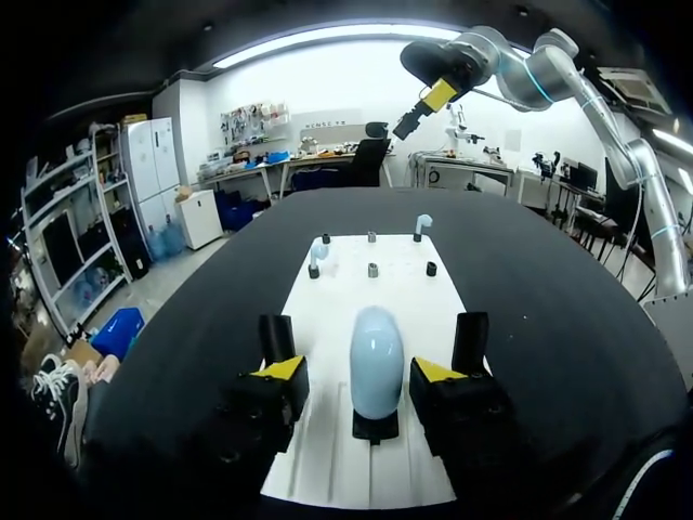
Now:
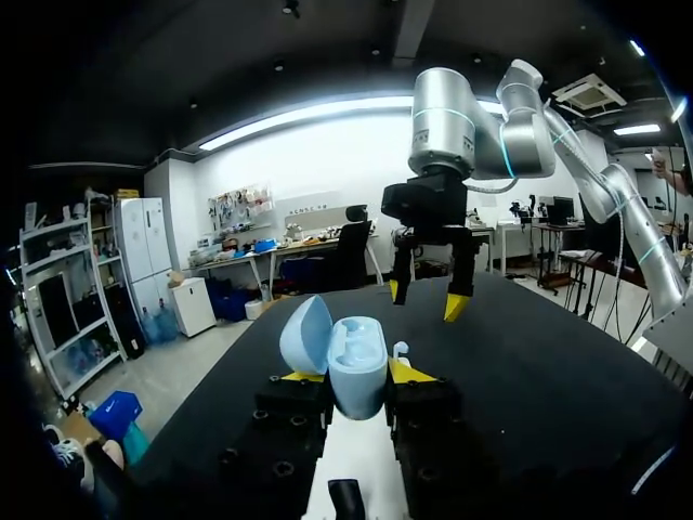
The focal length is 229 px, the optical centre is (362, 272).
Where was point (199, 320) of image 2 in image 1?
[206, 232]
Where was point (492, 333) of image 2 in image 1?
[508, 238]
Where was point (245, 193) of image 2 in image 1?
[260, 107]
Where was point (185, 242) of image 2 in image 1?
[195, 157]
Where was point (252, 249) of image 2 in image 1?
[264, 161]
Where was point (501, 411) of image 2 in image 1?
[520, 300]
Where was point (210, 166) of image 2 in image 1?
[223, 83]
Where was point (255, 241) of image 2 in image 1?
[267, 153]
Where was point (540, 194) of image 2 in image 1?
[566, 155]
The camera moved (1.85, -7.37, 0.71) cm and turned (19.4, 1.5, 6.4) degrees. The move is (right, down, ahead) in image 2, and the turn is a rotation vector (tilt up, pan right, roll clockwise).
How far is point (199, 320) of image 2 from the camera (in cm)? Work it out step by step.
Match in image 1: (206, 232)
Lens distortion: too large to triangulate
Estimated depth ~ 212.8 cm
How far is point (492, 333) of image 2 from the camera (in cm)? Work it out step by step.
Match in image 1: (508, 238)
Lens distortion: too large to triangulate
Estimated depth ~ 33.6 cm
